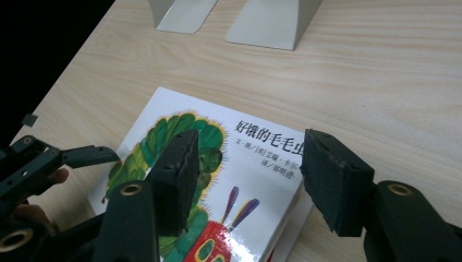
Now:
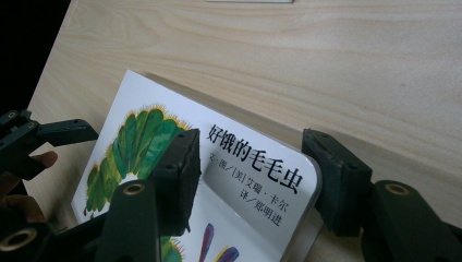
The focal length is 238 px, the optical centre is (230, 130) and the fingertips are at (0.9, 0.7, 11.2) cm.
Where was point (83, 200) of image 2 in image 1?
[103, 190]
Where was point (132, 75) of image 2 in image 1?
[163, 90]
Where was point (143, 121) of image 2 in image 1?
[174, 123]
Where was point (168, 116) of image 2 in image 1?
[199, 117]
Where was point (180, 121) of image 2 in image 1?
[210, 120]
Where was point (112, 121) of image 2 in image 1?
[141, 125]
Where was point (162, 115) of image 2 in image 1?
[194, 117]
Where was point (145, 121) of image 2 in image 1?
[176, 123]
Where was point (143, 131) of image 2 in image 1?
[174, 130]
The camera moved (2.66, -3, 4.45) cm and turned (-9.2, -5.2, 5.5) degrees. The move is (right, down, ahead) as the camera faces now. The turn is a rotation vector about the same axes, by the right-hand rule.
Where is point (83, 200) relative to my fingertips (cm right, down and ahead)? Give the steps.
Match in image 1: (103, 190)
Lens distortion: small
Without the rotation = (103, 190) rotated by (9.2, 5.2, -5.5) degrees = (137, 159)
Disparity in x = 137 - 83 = 54 px
Pixels from centre = 137 - 230 = -93 px
Depth = (focal length * move right - pixels from centre * move ahead) / disparity = (238 * 2.66 - (-93) * 4.45) / 54 = (633.08 - (-413.85)) / 54 = 1046.93 / 54 = 19.4 cm
Right of the camera = (x - centre x) * depth / focal length = (83 - 230) * 19.4 / 238 = -12.0 cm
Down from the camera = (y - centre y) * depth / focal length = (200 - 130) * 19.4 / 238 = 5.7 cm
Offset = (right, down, depth) - fingertips = (-12.0, 5.7, 19.4) - (0.9, 0.7, 11.2) = (-12.9, 5.0, 8.2) cm
Would closing now pinch that exact spot? no
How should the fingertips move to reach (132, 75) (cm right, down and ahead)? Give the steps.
Match in image 1: (163, 90)
Lens distortion: small
Without the rotation = (163, 90) rotated by (9.2, 5.2, -5.5) degrees = (178, 56)
Disparity in x = 178 - 132 = 46 px
Pixels from centre = 178 - 230 = -52 px
Depth = (focal length * move right - pixels from centre * move ahead) / disparity = (238 * 2.66 - (-52) * 4.45) / 46 = (633.08 - (-231.4)) / 46 = 864.48 / 46 = 18.8 cm
Right of the camera = (x - centre x) * depth / focal length = (132 - 230) * 18.8 / 238 = -7.7 cm
Down from the camera = (y - centre y) * depth / focal length = (75 - 130) * 18.8 / 238 = -4.3 cm
Offset = (right, down, depth) - fingertips = (-7.7, -4.3, 18.8) - (0.9, 0.7, 11.2) = (-8.6, -5.0, 7.6) cm
Would closing now pinch that exact spot? no
